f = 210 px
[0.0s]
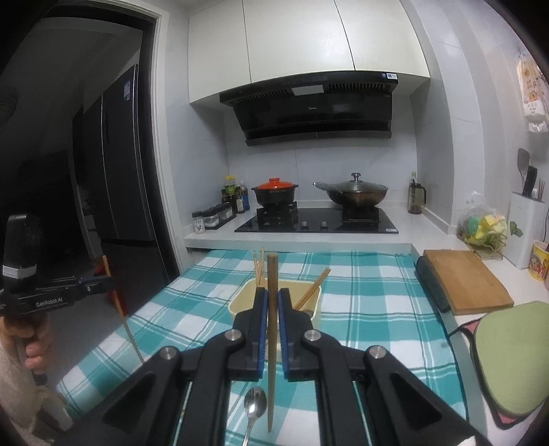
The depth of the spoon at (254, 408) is 262 mm.
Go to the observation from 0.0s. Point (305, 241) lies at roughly 813 mm from the camera.
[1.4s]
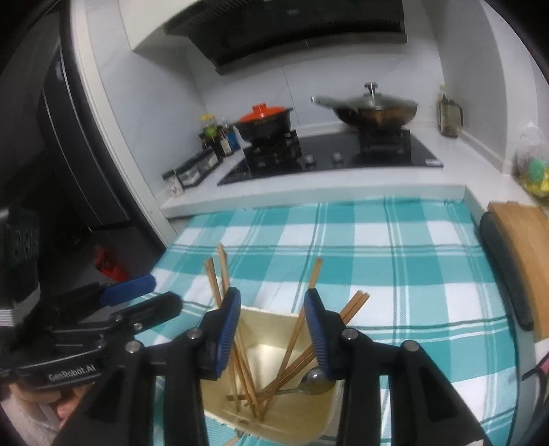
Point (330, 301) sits 331 mm from the camera.
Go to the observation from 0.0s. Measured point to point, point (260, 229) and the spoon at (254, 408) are 804 mm apart.
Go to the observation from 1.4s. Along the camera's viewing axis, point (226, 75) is 832 mm out.
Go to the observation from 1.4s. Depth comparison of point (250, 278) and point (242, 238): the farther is point (242, 238).
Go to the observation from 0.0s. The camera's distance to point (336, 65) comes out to 674 mm.
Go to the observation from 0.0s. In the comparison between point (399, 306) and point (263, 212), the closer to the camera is point (399, 306).
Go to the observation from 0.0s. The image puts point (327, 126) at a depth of 1041 mm.
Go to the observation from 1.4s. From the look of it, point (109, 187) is 696 mm from the camera.
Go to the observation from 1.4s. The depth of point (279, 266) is 427 mm.
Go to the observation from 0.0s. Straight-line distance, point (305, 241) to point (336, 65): 817 mm.
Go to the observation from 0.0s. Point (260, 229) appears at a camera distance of 1000 mm.
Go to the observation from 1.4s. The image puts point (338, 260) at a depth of 393 mm.
